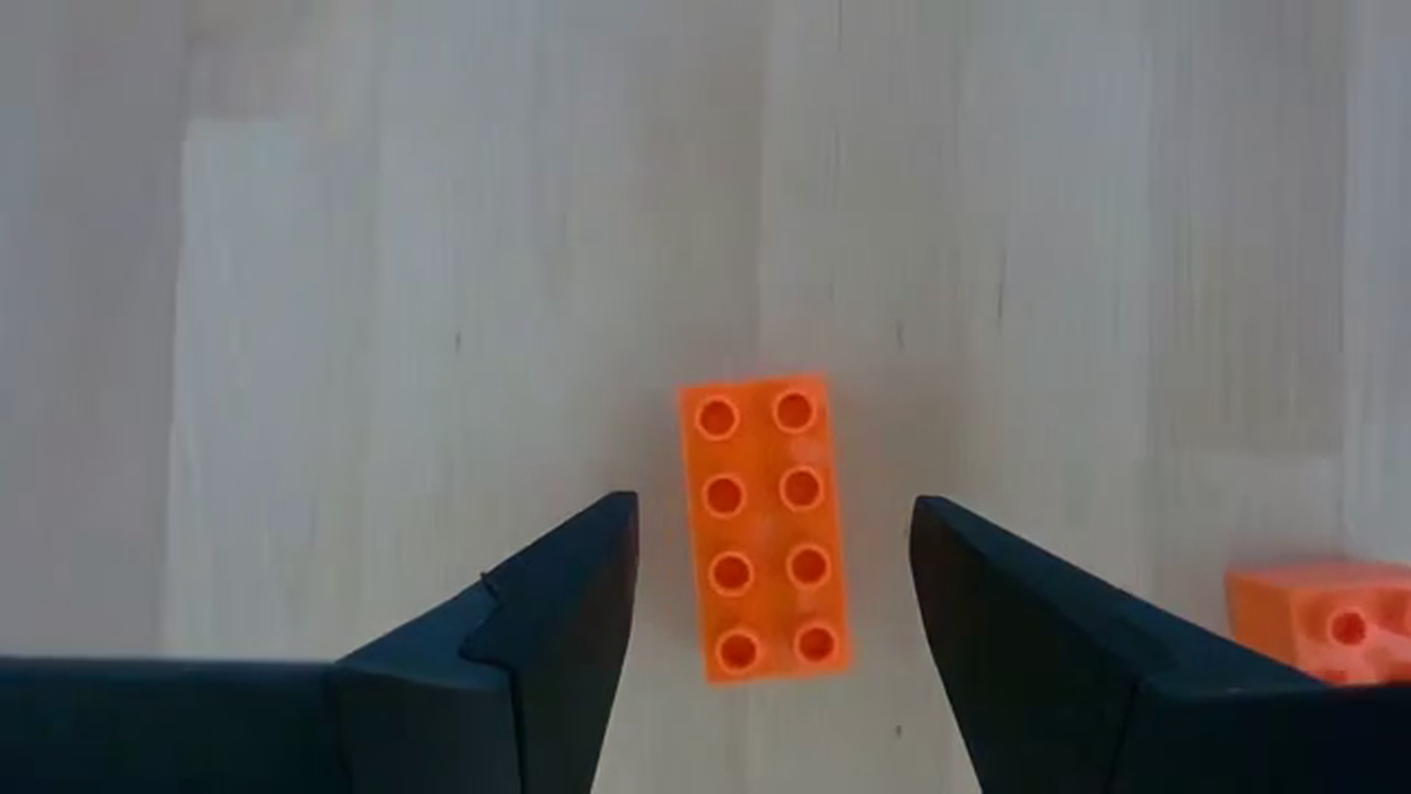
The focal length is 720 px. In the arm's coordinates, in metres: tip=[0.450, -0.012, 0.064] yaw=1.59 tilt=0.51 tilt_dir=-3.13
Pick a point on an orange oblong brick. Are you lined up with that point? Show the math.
Orange oblong brick: at (766, 523)
Where the gripper would land: (760, 526)
Error right in the image: about 0.001 m
Error up in the image: about 0.001 m
Image right, in the arm's axes = (cos(yaw), sin(yaw)) = (cos(1.59), sin(1.59)) = (-0.019, 1.000)
Image up, in the arm's axes = (-sin(yaw), cos(yaw)) = (-1.000, -0.019)
Move = error right * image right + error up * image up = 0.001 * (-0.019, 1.000) + 0.001 * (-1.000, -0.019) = (-0.001, 0.001) m
New position = tip + move = (0.450, -0.012) + (-0.001, 0.001) = (0.449, -0.011) m
Distance to move = sqrt((-0.001)^2 + 0.001^2) = 0.001 m
Lined up (within 0.02 m)? 0.001 < 0.02, so yes
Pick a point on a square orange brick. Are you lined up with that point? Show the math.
Square orange brick: at (1328, 618)
Where the gripper would land: (760, 526)
Error right in the image: about 0.121 m
Error up in the image: about -0.020 m
Image right, in the arm's axes = (cos(yaw), sin(yaw)) = (cos(1.59), sin(1.59)) = (-0.019, 1.000)
Image up, in the arm's axes = (-sin(yaw), cos(yaw)) = (-1.000, -0.019)
Move = error right * image right + error up * image up = 0.121 * (-0.019, 1.000) + (-0.020) * (-1.000, -0.019) = (0.018, 0.121) m
New position = tip + move = (0.450, -0.012) + (0.018, 0.121) = (0.468, 0.109) m
Distance to move = sqrt(0.018^2 + 0.121^2) = 0.122 m
Lined up (within 0.02 m)? 0.122 >= 0.02, so no
